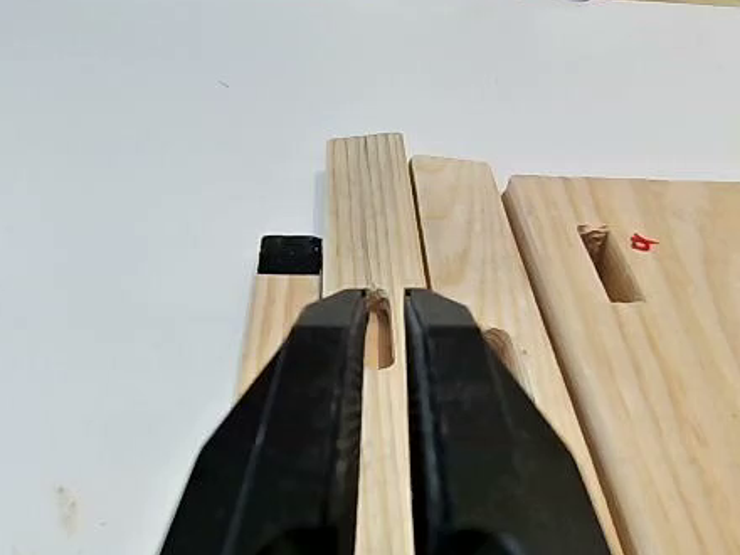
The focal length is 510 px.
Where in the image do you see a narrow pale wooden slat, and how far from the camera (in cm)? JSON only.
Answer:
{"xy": [365, 200], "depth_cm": 19.2}

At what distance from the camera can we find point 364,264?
0.17 m

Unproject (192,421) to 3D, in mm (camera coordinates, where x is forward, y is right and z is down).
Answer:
(152, -52, 43)

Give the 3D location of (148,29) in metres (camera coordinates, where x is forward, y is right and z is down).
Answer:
(0.322, -0.135, -0.152)

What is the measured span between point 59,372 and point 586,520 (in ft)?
0.52

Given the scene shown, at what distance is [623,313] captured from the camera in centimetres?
15.7

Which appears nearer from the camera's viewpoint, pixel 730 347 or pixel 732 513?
pixel 732 513

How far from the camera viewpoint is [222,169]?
9.22 inches

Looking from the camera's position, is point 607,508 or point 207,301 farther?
point 207,301

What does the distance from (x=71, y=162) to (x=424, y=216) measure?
0.16 m

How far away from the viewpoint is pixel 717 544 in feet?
0.37

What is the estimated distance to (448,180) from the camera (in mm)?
204

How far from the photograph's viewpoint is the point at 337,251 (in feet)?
0.57

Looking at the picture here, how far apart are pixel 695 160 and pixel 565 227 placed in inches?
5.47

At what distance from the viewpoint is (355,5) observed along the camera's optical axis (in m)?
0.37

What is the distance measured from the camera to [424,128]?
27.1cm

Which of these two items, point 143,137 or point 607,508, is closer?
point 607,508

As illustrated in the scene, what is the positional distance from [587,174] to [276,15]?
23.2cm
